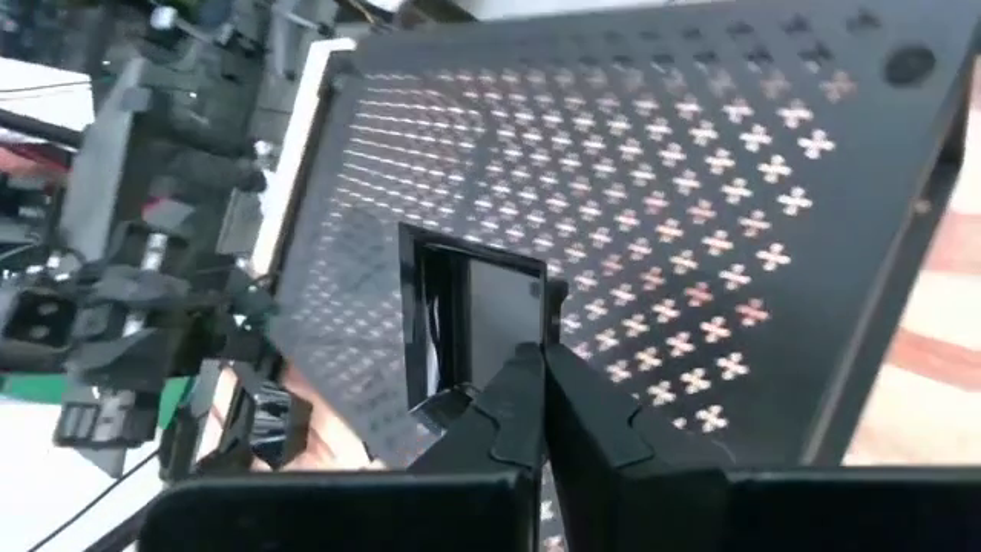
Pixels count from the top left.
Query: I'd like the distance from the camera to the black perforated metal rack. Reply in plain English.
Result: The depth of the black perforated metal rack is 141 mm.
